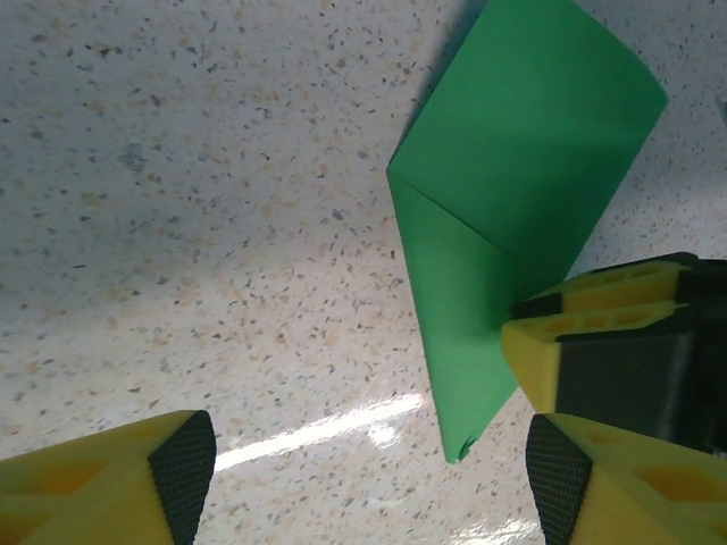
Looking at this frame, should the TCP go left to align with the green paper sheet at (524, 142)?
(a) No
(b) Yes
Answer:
a
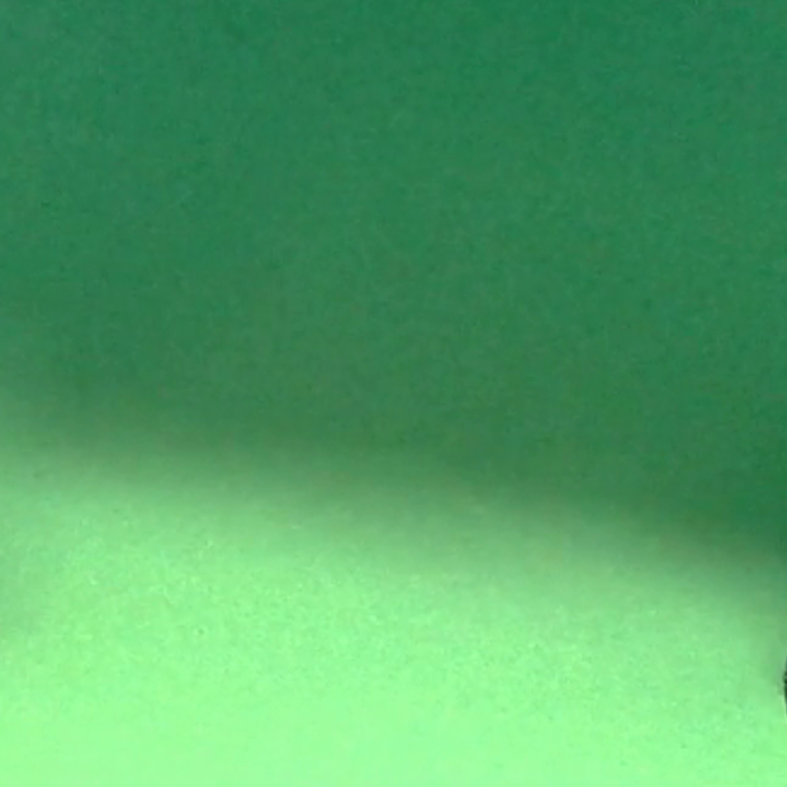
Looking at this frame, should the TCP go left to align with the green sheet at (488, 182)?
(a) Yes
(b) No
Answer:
b
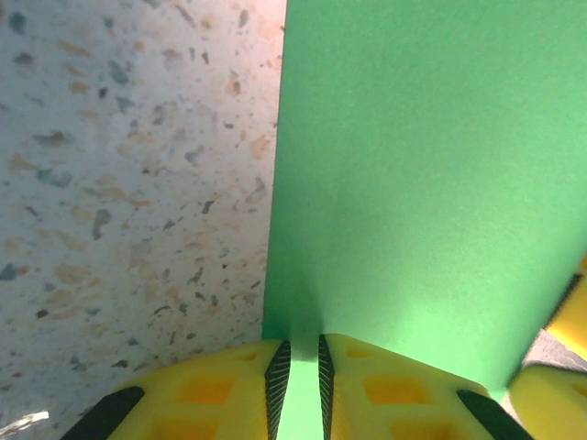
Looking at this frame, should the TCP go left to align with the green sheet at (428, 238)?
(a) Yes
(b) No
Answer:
b
